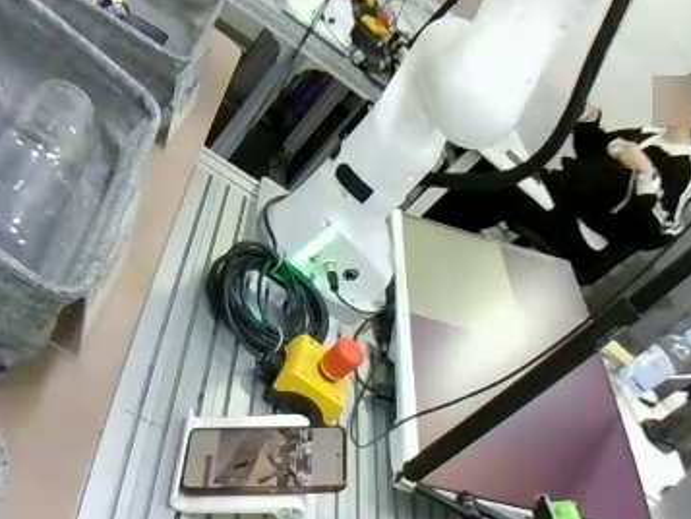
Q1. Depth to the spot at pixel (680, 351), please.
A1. The spot at pixel (680, 351) sits about 110.0 centimeters away.

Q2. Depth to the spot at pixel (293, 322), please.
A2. The spot at pixel (293, 322) sits about 84.6 centimeters away.

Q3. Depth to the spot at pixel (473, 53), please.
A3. The spot at pixel (473, 53) sits about 74.1 centimeters away.

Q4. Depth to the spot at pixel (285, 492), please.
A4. The spot at pixel (285, 492) sits about 57.3 centimeters away.

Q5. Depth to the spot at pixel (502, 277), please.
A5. The spot at pixel (502, 277) sits about 113.7 centimeters away.

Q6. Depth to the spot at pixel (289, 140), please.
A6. The spot at pixel (289, 140) sits about 237.7 centimeters away.

